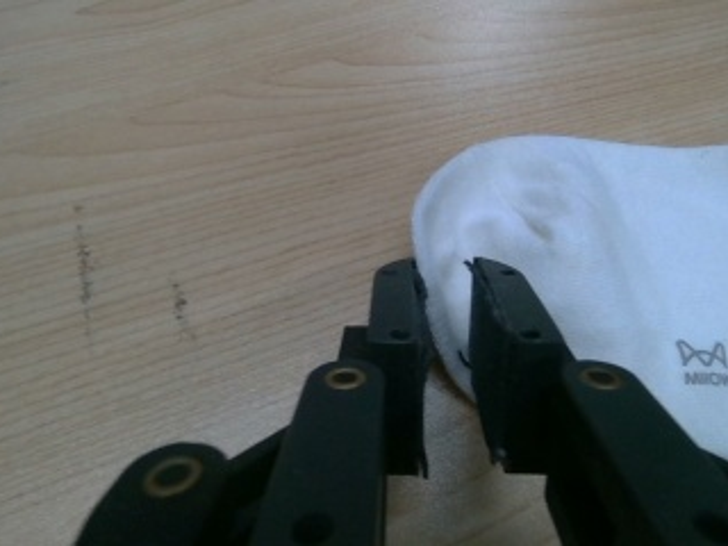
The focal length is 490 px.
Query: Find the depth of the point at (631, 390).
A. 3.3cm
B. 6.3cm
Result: B
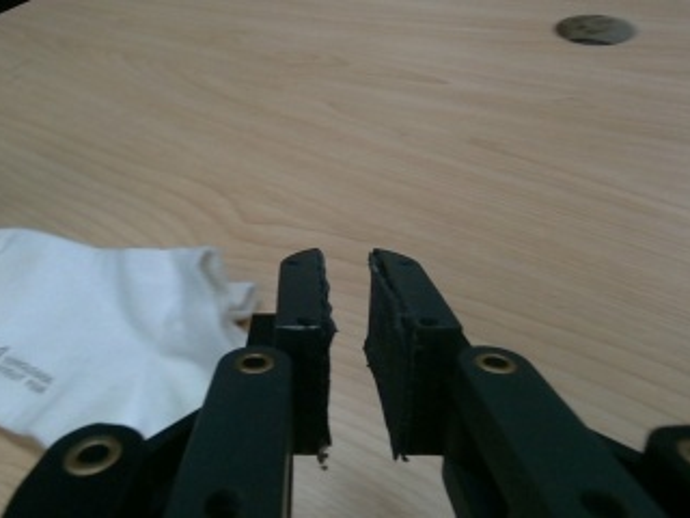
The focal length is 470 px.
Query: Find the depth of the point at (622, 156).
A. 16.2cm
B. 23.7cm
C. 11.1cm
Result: B
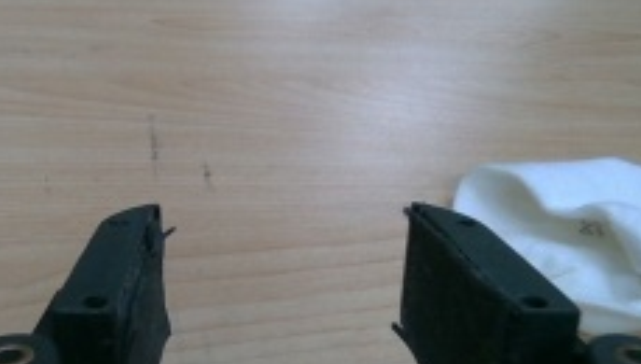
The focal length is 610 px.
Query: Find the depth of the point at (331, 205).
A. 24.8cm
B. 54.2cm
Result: A
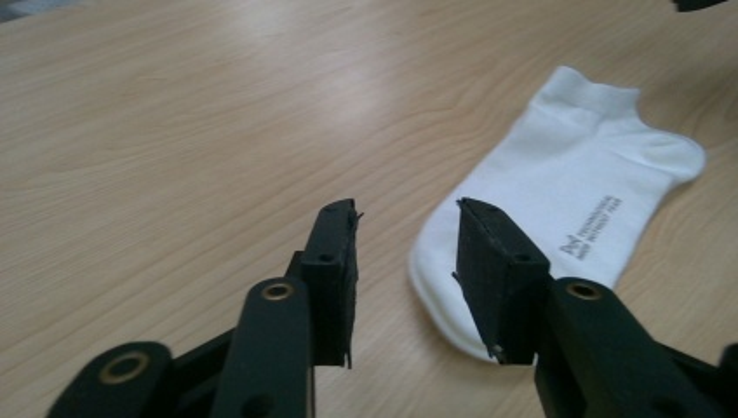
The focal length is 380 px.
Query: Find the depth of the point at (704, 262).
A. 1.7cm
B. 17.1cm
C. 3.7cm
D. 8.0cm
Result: B
